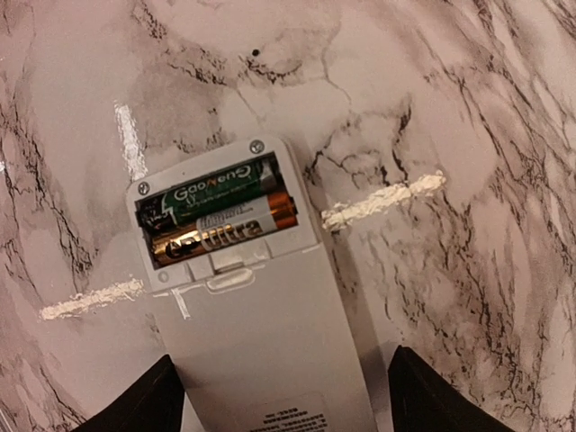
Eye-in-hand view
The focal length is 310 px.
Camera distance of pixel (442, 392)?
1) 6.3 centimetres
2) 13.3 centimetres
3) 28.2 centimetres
1
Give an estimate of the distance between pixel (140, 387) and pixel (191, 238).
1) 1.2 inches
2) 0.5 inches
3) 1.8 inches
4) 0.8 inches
3
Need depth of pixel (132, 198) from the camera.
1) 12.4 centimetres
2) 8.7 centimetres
2
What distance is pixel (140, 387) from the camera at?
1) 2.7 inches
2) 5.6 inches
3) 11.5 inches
1
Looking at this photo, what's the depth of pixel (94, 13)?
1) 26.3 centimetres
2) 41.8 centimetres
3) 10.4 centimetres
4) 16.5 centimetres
3
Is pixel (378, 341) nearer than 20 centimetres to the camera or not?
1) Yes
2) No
1
